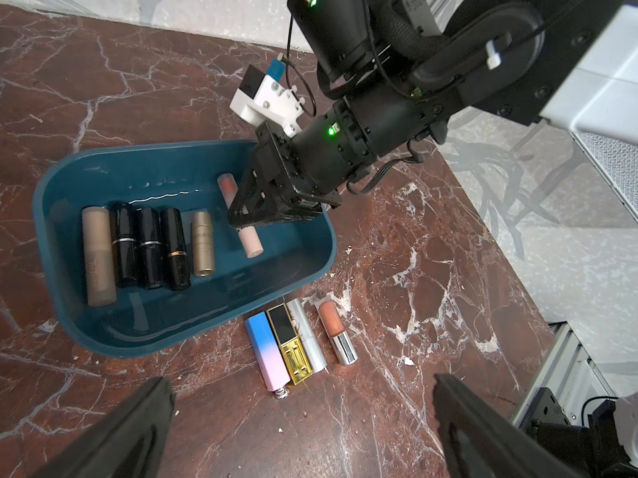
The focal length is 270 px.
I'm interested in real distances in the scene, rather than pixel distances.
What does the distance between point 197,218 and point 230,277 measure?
69mm

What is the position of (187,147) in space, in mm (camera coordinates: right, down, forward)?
(-131, -85, 257)

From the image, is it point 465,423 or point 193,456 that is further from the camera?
point 193,456

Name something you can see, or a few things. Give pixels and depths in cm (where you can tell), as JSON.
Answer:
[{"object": "gold lipstick", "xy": [204, 243], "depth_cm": 27.3}, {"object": "pink lipstick tube", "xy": [252, 243], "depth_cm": 29.2}, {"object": "storage box", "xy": [169, 335]}, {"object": "silver cap", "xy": [345, 350], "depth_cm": 31.1}]

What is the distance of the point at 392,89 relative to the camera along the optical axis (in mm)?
193

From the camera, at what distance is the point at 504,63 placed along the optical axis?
14.4cm

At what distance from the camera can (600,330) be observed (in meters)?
0.597

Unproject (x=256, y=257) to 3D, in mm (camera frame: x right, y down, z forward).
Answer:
(-76, 21, 317)

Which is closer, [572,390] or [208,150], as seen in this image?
[208,150]

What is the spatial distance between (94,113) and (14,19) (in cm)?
13.9

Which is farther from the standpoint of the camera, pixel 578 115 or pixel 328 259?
pixel 328 259

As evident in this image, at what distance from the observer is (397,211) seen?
0.495 metres

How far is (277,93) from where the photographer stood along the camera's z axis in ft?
0.852

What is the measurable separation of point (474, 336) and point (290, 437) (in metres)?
0.347

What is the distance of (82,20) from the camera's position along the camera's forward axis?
12.81 inches

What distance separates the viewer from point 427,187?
58.1 centimetres

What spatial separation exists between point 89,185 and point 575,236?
2.670 ft

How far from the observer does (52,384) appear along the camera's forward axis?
192 millimetres
